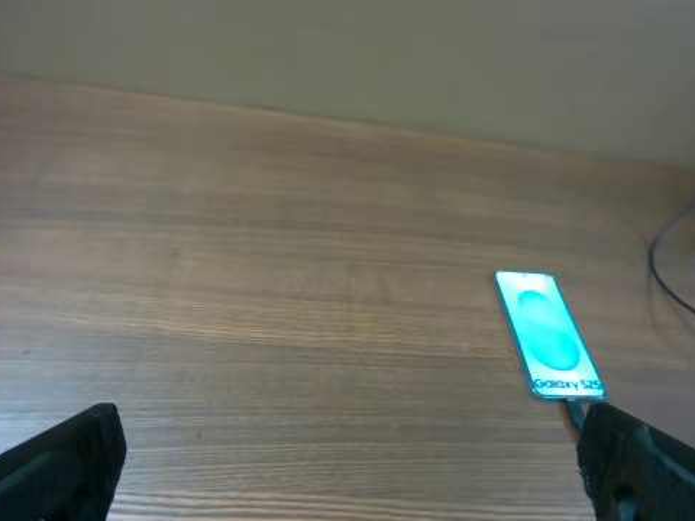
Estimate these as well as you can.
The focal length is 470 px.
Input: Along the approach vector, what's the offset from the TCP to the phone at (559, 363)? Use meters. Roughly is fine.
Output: about 0.27 meters
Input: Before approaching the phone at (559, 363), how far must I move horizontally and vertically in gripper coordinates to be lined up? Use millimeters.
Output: 186 millimeters to the right and 199 millimeters down
